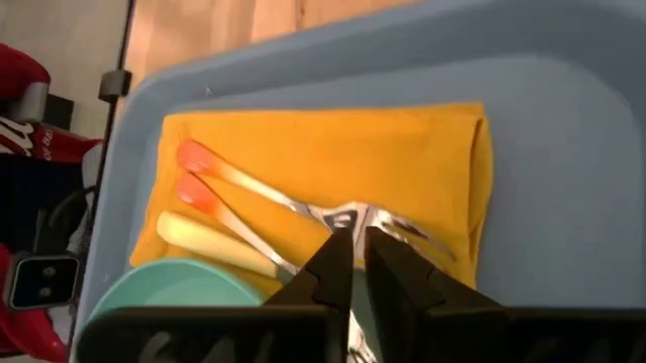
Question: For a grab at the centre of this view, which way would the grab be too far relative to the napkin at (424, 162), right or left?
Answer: left

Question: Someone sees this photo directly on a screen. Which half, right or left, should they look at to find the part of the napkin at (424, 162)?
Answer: right

